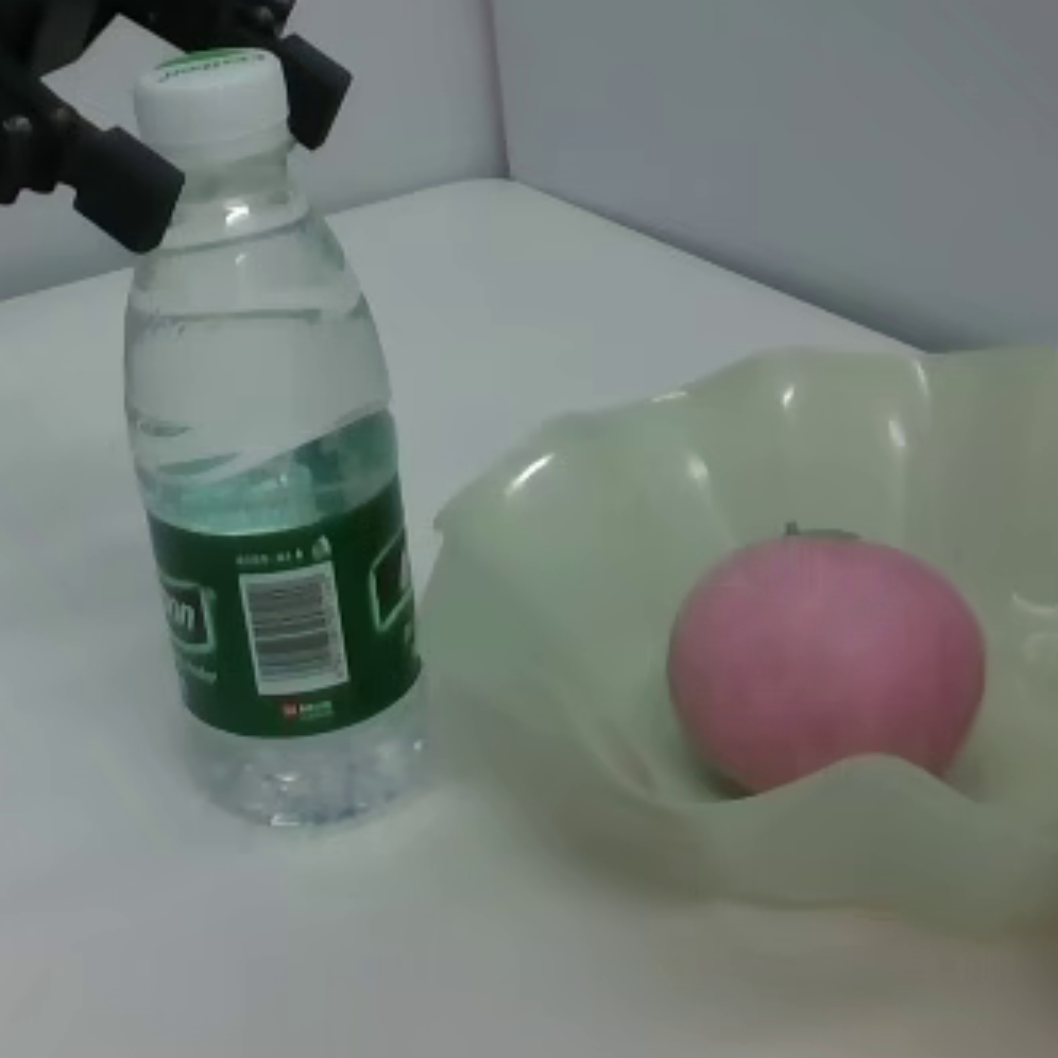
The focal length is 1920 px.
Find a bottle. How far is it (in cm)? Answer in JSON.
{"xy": [256, 361], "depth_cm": 41.1}
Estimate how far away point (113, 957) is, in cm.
42.6
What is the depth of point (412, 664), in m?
0.457
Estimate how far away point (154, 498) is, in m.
0.432
